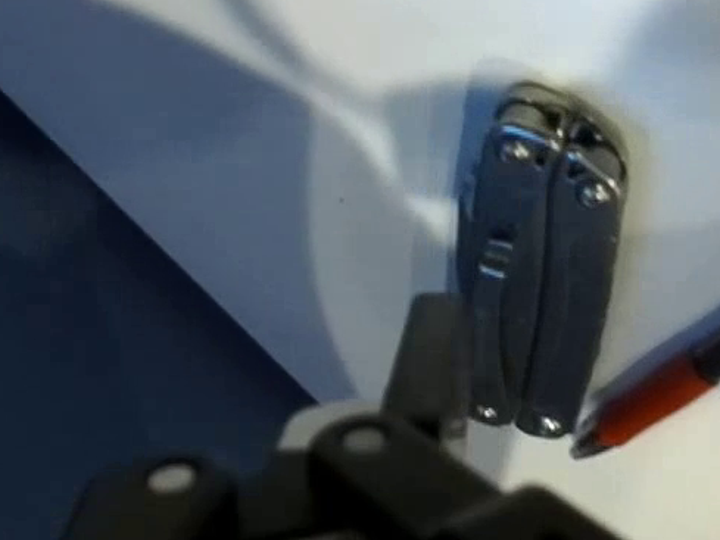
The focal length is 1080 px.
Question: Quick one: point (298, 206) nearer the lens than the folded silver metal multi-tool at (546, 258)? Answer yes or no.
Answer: no

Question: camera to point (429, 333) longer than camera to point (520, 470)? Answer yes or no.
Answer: no

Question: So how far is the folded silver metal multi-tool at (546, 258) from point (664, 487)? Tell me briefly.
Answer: ~10.5 cm

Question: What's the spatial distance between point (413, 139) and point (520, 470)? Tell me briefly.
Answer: Just about 11.9 cm.

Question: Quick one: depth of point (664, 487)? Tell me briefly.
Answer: 29.4 cm from the camera.

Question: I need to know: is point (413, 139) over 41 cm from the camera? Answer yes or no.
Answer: no

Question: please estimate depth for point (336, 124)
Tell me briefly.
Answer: Estimated at 24.0 cm.

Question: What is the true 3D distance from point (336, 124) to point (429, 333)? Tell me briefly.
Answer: About 10.6 cm.

